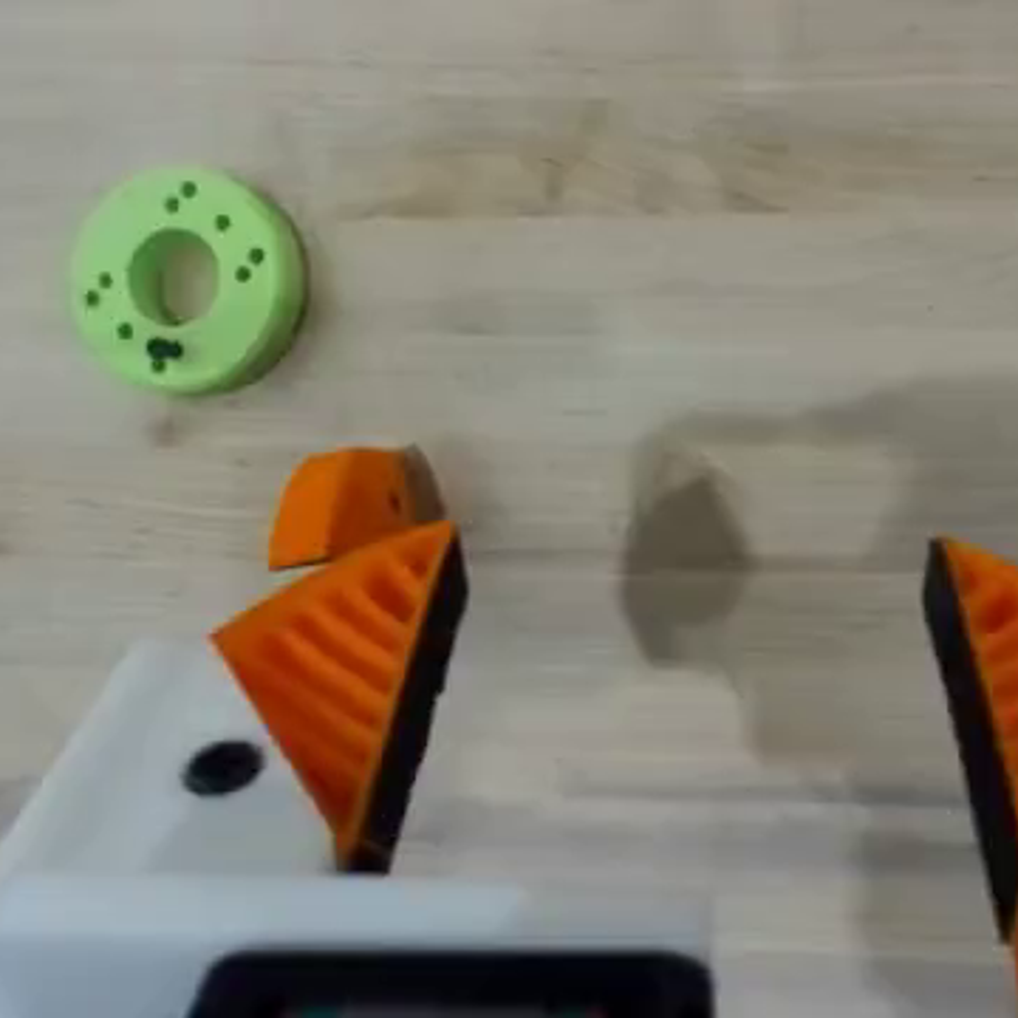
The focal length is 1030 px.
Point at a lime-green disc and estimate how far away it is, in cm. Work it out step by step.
Pixel: (179, 207)
Edge pixels: (72, 279), (303, 279)
Span in pixels = 303 - 72 = 231 px
Actual span ~ 9.1 cm
Depth = focal length * actual span / span in pixels = 1030 * 9.1 / 231 = 40.6 cm
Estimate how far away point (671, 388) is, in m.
0.399
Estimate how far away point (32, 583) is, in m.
0.426
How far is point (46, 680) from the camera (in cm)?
42.6
